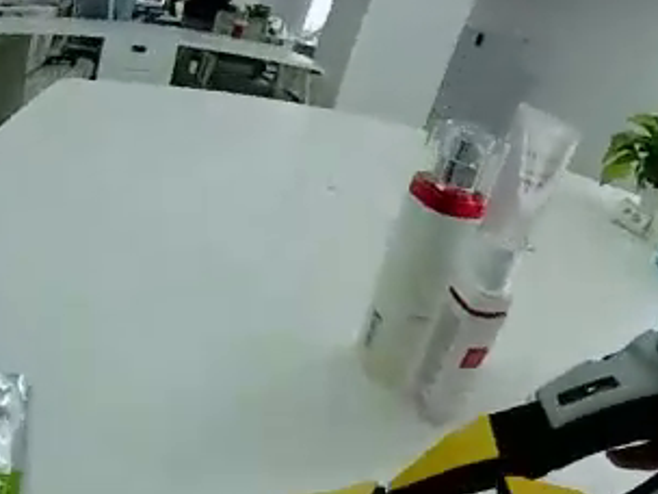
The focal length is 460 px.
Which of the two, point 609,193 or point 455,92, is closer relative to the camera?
point 609,193

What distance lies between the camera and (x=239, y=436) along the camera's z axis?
217 millimetres

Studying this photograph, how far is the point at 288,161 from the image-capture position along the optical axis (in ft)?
2.09

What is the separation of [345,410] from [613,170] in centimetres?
108.7

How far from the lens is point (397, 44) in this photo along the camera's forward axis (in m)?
2.54

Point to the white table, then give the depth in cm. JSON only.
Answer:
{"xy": [150, 248], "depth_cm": 35.5}

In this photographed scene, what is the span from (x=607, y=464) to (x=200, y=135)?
2.106 feet

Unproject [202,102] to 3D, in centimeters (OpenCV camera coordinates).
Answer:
(-26.0, -28.2, 85.7)

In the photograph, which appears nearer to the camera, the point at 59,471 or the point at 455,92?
the point at 59,471

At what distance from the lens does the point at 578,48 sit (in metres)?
2.35

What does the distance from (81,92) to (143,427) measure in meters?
0.79

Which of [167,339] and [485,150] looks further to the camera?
[167,339]

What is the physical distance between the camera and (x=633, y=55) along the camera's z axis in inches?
79.55

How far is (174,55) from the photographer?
2019 mm

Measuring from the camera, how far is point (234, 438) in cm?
21.4

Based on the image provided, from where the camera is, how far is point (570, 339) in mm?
374

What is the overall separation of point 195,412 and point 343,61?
2.66 metres

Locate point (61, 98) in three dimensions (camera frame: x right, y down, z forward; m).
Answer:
(-0.503, -0.269, 0.704)
